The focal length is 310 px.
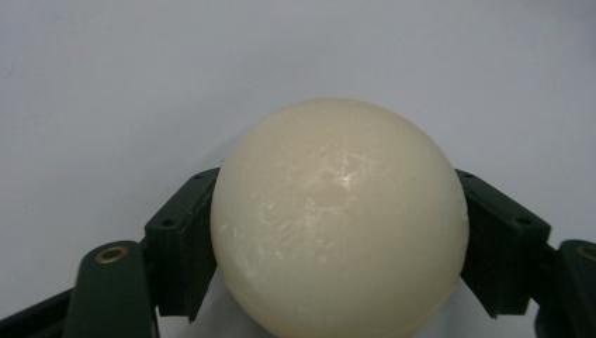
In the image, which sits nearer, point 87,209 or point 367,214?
point 367,214

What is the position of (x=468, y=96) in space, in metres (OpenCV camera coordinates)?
(0.072, -0.031, 0.129)

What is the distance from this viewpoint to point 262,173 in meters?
0.073

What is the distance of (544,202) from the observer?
0.358 feet

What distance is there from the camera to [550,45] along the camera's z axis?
0.456 feet

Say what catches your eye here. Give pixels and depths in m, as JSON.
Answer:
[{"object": "ball", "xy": [338, 204], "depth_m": 0.067}]

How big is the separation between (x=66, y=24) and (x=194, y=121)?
9.6 cm

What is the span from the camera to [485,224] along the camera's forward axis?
7.4 cm

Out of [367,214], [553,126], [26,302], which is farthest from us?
[553,126]

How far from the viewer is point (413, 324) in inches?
2.57

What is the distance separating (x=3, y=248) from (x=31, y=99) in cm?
6.7

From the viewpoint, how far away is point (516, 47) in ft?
0.457

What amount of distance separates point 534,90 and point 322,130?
0.365 feet

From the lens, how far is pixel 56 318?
0.060 meters

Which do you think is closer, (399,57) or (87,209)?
(87,209)

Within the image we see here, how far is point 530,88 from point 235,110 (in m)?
0.126

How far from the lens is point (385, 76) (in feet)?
0.440

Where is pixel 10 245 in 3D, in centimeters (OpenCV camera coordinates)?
(-10.2, 2.7, 10.7)
